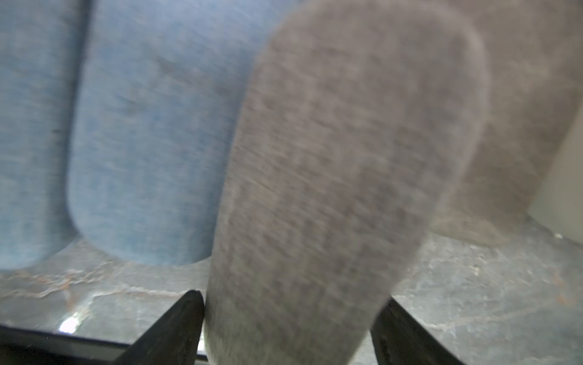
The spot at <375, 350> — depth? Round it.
9 centimeters.
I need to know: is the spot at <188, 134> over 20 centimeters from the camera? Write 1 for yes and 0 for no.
0
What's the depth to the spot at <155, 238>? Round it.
8 centimeters.
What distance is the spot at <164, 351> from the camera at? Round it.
7 centimeters.
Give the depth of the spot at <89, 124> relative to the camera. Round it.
7 centimeters.
